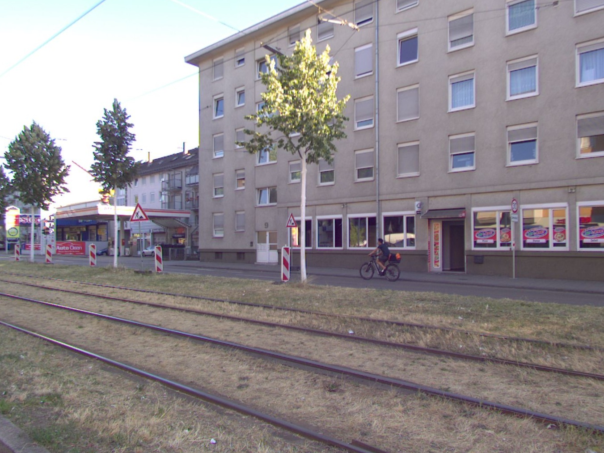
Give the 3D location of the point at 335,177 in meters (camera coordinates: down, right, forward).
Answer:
(-2.59, 1.85, 24.54)

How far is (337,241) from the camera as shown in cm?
2988

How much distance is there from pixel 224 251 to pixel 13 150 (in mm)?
13625

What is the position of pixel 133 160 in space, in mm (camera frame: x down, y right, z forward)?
(-2805, -7402, 19460)

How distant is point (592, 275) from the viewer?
55.9 feet

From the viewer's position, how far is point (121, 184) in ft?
63.7

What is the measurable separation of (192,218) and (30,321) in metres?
50.9

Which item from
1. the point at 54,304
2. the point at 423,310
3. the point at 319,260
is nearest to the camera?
the point at 423,310

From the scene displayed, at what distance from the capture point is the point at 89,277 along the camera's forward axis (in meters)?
18.3

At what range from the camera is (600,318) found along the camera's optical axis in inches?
298

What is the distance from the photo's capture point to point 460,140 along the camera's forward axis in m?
20.4

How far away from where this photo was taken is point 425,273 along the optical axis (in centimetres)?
2118

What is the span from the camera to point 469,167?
20121 millimetres

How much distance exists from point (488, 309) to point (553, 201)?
1160 cm

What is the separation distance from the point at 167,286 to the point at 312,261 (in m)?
12.2

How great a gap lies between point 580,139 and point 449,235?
7.05 m

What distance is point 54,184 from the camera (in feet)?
91.6

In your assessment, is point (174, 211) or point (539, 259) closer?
point (539, 259)

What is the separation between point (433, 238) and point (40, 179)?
2387 cm

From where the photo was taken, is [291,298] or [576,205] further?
[576,205]

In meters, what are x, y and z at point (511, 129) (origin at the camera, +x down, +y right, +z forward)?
(-3.97, 8.83, 19.03)

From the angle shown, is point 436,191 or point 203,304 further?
point 436,191

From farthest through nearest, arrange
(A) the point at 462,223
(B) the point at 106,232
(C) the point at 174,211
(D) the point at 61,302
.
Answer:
(B) the point at 106,232 → (C) the point at 174,211 → (A) the point at 462,223 → (D) the point at 61,302
